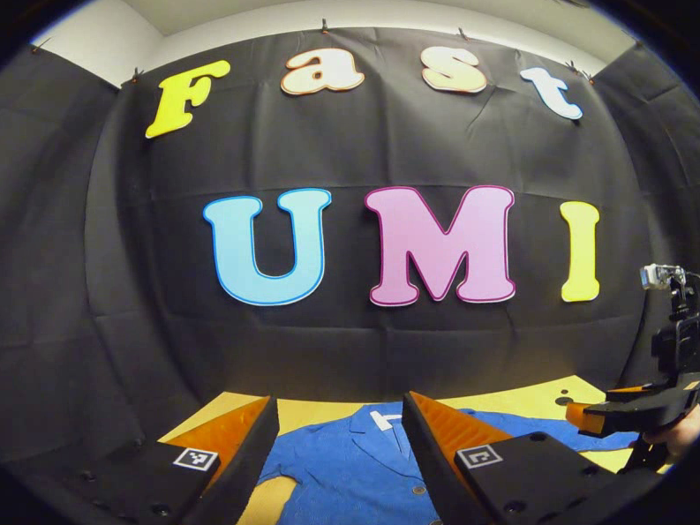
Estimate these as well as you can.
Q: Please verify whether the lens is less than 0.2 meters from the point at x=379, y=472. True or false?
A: false
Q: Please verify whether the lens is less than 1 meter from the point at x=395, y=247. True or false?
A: true
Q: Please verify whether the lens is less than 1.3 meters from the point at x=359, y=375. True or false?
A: true
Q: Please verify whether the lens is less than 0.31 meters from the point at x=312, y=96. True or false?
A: false
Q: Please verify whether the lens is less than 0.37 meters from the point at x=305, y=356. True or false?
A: false
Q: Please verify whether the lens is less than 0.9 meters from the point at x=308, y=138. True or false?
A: true
